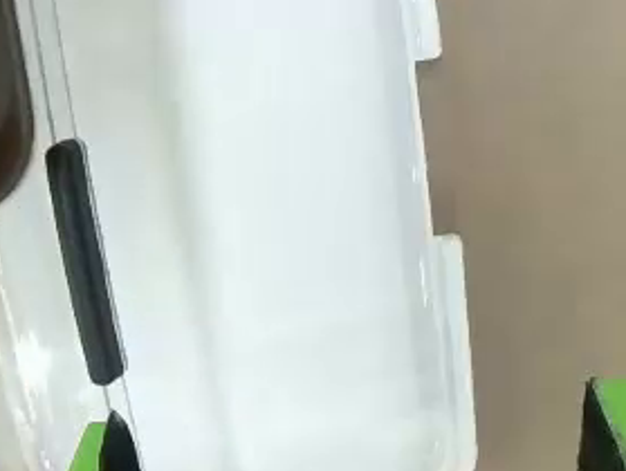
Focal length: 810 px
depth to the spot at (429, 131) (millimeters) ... 458
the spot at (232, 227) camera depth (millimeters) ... 484
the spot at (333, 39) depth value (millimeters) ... 444
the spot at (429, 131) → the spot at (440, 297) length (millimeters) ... 95
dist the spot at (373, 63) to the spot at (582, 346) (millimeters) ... 215
